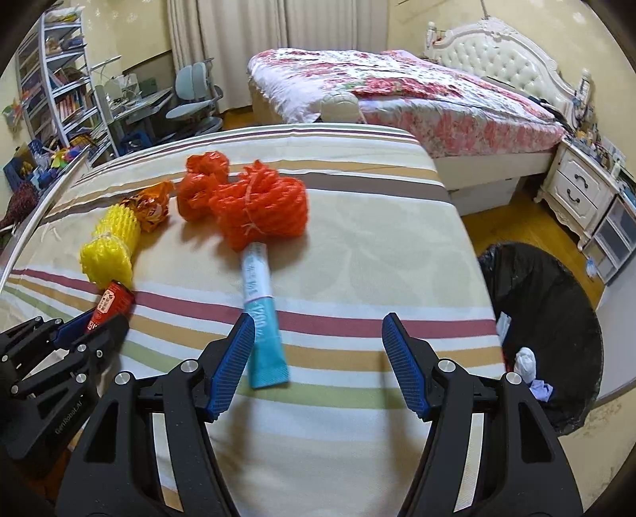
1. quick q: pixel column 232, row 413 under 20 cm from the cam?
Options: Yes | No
Yes
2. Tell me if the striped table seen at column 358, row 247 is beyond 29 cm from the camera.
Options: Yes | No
No
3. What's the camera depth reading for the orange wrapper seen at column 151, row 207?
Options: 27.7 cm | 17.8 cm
17.8 cm
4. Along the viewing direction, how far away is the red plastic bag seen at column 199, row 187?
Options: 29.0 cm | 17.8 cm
17.8 cm
